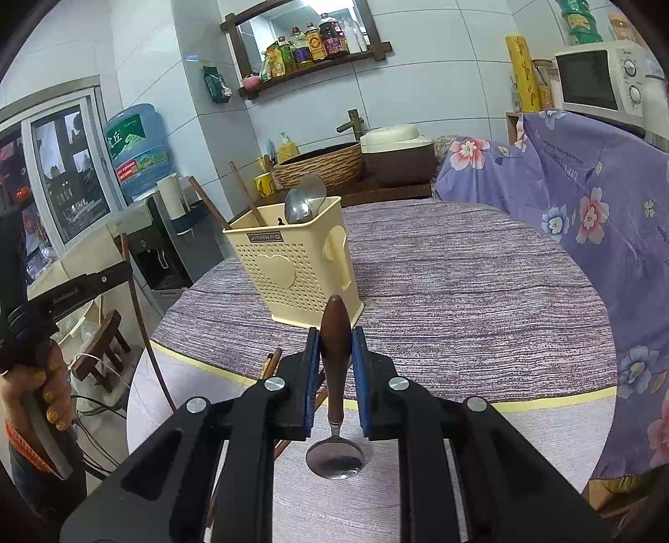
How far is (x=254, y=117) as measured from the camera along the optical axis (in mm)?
1145

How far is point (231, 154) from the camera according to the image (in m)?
1.026

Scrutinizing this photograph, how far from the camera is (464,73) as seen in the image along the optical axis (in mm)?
811

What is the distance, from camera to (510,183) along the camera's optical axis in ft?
2.036

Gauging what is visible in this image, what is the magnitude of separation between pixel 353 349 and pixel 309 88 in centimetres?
129.7

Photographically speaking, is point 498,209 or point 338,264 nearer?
point 338,264

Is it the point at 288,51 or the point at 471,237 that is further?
the point at 288,51

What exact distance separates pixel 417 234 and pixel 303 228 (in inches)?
12.04

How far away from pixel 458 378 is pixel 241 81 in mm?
1501

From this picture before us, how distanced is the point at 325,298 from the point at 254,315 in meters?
0.171

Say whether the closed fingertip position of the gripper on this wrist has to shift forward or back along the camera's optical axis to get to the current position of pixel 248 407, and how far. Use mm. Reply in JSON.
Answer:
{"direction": "back", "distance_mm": 66}

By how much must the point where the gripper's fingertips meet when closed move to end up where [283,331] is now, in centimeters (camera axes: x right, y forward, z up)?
(-7.4, 22.1, -5.0)

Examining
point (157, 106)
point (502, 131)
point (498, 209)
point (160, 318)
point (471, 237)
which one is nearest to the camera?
point (471, 237)

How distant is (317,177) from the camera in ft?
0.896

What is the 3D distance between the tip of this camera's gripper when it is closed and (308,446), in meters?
0.151

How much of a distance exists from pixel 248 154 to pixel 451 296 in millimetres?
1186

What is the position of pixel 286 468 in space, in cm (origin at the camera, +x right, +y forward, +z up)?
(-4.6, 18.2, -18.5)

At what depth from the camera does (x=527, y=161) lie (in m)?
0.623

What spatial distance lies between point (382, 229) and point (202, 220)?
0.875 metres

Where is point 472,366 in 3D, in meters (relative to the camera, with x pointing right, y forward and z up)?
(0.140, 0.221, -0.099)

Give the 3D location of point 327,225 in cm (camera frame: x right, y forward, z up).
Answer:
(-0.8, 25.4, 4.4)

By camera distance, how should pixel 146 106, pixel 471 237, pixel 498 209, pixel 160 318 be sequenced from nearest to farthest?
pixel 471 237
pixel 498 209
pixel 146 106
pixel 160 318

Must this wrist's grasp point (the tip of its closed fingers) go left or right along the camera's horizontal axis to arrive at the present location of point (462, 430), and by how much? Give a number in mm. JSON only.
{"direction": "right", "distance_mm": 36}

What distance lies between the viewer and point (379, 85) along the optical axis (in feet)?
3.120

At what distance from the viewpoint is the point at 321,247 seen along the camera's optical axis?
25.2 centimetres

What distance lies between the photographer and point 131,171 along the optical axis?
28.86 inches

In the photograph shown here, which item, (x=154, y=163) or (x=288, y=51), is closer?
(x=154, y=163)
